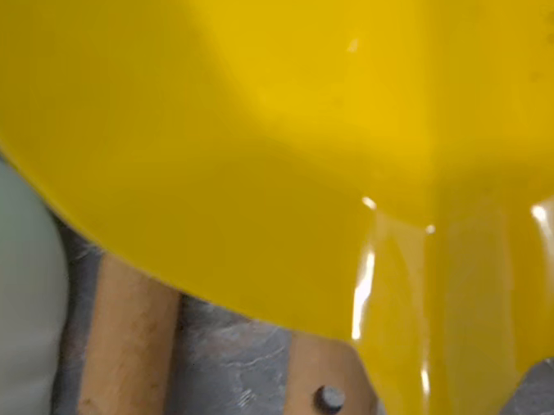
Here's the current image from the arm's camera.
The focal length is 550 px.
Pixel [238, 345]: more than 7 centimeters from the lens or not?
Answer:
Yes
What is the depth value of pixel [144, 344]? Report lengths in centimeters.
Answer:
17.1 centimeters
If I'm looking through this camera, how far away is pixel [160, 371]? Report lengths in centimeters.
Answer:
17.3 centimeters
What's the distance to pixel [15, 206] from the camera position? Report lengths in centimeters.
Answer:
19.0 centimeters
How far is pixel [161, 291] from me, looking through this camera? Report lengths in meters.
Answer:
0.174 meters
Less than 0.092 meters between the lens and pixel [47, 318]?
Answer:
No
